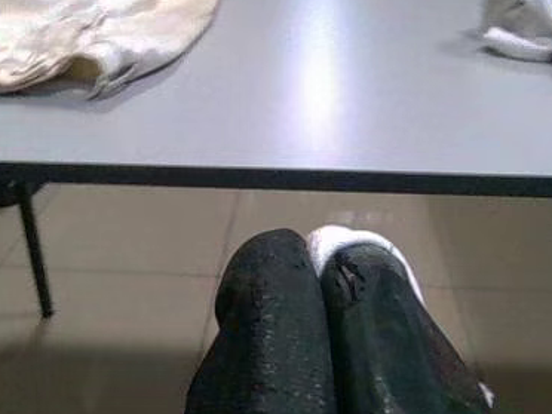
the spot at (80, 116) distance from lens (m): 0.446
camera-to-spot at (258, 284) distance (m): 0.079
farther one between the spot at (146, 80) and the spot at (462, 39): spot at (462, 39)
